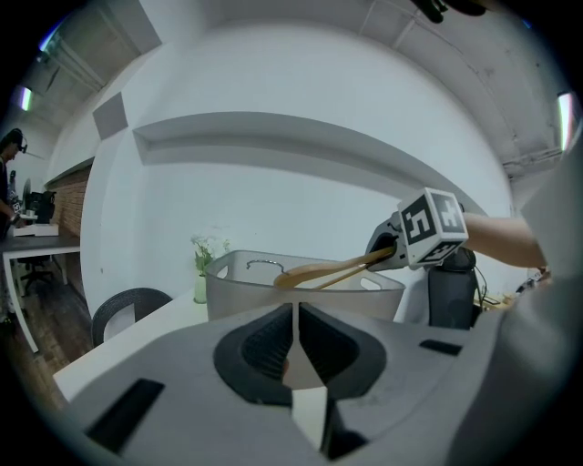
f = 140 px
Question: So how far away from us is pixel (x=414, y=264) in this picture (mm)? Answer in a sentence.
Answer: It's about 148mm away.

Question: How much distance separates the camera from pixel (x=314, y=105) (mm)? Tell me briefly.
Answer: 414mm or so.

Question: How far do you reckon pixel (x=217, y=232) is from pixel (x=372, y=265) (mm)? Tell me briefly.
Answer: Approximately 569mm.

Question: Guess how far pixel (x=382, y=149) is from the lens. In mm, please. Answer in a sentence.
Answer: The depth is 487mm.

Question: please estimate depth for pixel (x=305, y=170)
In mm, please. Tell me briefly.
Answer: 574mm.

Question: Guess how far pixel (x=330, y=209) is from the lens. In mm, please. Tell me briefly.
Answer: Estimated at 581mm.

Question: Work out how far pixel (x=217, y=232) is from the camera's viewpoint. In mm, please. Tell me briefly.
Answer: 546mm or so.

